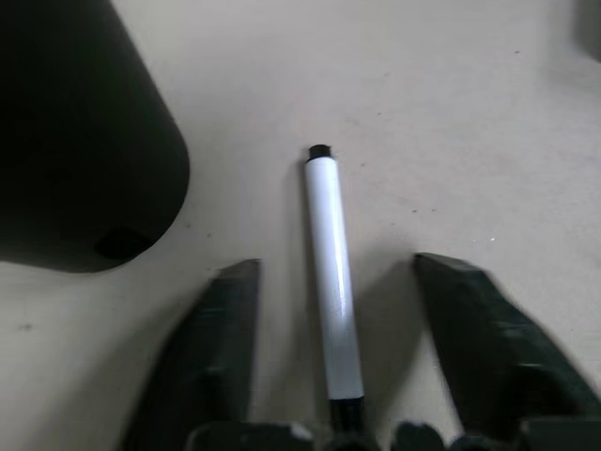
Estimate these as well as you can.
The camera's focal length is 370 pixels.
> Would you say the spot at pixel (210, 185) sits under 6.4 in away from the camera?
yes
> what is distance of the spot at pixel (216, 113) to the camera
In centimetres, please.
12.5 cm
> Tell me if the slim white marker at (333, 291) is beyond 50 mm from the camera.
yes
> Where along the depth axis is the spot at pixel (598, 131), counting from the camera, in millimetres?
120 mm
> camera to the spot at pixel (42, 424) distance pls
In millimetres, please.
95 mm
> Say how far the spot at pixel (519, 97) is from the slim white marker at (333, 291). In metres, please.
0.094 m
